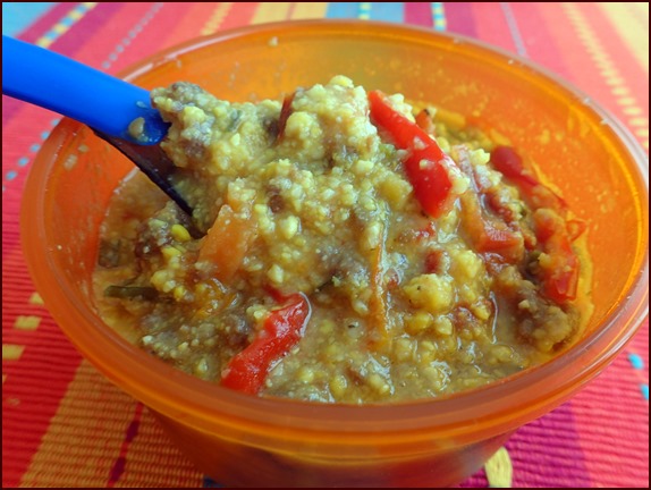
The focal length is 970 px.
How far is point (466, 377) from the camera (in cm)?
17.9
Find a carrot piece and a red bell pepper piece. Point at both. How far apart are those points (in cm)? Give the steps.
Carrot piece: pixel (228, 242), depth ≈ 18.2 cm
Red bell pepper piece: pixel (417, 158), depth ≈ 18.8 cm
Gap in the image plane ≈ 3.9 cm
Depth gap = 18.8 - 18.2 = 0.6 cm
Straight-line distance = √(gap in the image plane² + depth gap²) = √(3.9² + 0.6²) = 3.9 cm
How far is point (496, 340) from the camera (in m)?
0.187
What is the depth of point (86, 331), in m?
0.167
